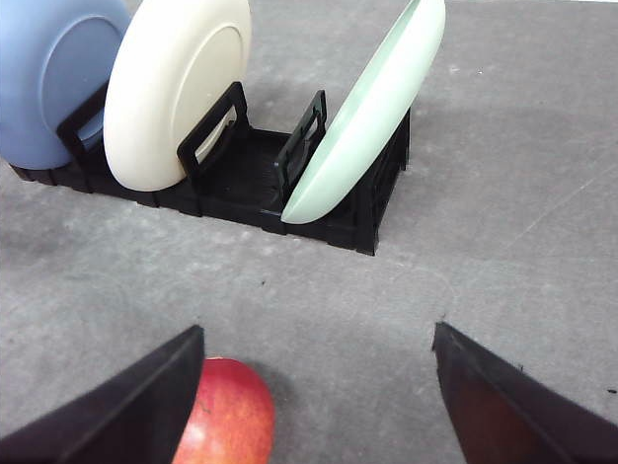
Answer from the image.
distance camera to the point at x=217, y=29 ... 33.8 cm
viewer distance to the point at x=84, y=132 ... 44.5 cm
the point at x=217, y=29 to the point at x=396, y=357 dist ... 27.3 cm
